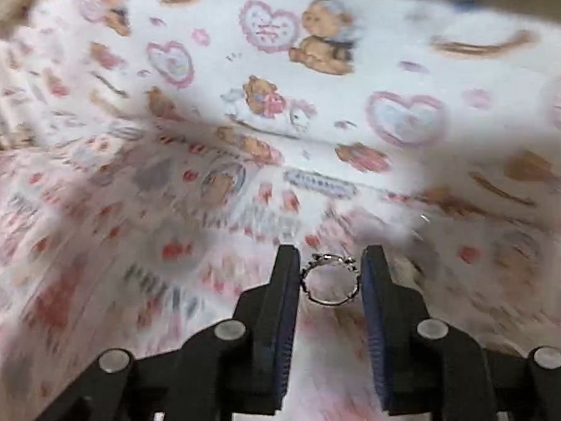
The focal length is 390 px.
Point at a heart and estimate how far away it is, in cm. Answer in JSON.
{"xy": [404, 123], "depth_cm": 16.7}
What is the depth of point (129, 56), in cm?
21.0
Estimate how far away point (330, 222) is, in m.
0.203
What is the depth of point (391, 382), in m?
0.066
